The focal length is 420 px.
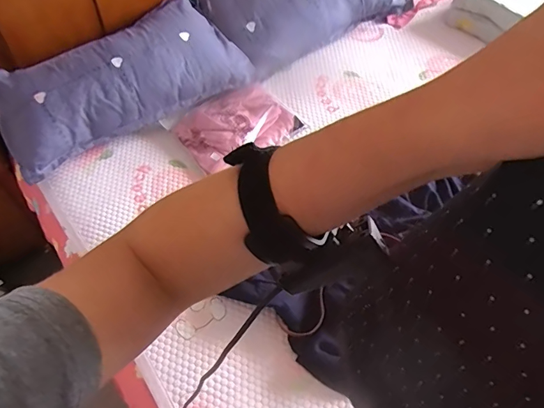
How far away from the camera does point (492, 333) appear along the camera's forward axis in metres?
0.227

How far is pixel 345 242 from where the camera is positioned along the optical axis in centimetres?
27.0

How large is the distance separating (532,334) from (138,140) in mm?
1103

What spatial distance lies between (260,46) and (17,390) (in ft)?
4.139

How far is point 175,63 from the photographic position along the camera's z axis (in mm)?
1134

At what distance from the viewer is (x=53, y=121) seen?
100.3cm

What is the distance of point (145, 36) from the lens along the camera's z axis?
3.762ft

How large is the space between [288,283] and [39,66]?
1147 mm

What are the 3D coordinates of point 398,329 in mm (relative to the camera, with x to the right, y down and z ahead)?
(92, 94, 316)

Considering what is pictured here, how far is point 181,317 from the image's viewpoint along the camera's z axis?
0.870 m

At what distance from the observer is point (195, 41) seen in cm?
119.4

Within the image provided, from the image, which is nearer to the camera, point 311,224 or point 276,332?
point 311,224

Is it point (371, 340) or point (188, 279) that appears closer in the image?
point (188, 279)

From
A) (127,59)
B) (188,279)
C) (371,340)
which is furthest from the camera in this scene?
(127,59)

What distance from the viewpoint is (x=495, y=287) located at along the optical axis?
0.220 metres

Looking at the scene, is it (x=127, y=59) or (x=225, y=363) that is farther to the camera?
(x=127, y=59)

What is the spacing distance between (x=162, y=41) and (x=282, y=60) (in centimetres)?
38.8

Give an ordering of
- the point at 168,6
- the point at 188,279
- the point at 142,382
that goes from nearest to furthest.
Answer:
the point at 188,279, the point at 142,382, the point at 168,6

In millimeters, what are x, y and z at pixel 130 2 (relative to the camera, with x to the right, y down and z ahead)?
(-435, -606, 1285)

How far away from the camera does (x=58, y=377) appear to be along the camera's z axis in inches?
7.73

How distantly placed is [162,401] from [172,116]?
0.761m

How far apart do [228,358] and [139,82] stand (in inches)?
28.75

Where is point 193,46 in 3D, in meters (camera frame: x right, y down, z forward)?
(-0.224, -0.435, 1.188)
